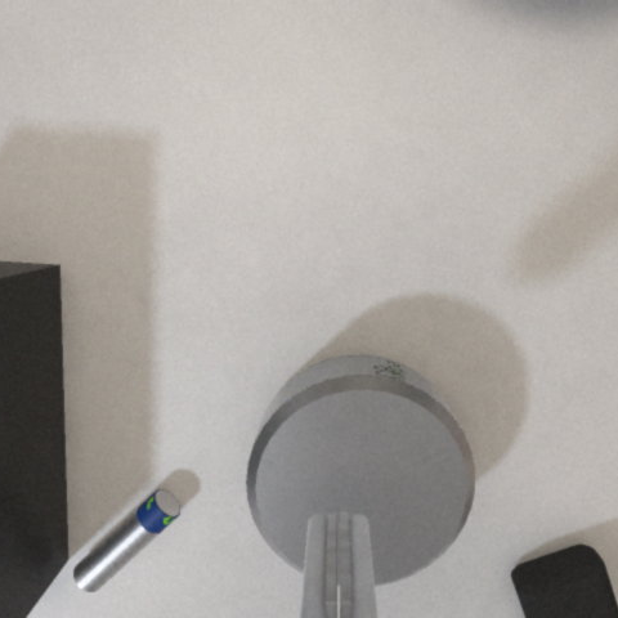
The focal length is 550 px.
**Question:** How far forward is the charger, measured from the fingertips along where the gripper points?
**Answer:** ~6.7 centimeters

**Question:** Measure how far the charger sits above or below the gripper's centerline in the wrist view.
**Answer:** 6.3 centimeters down

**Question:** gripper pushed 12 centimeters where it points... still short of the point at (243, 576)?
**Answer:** No

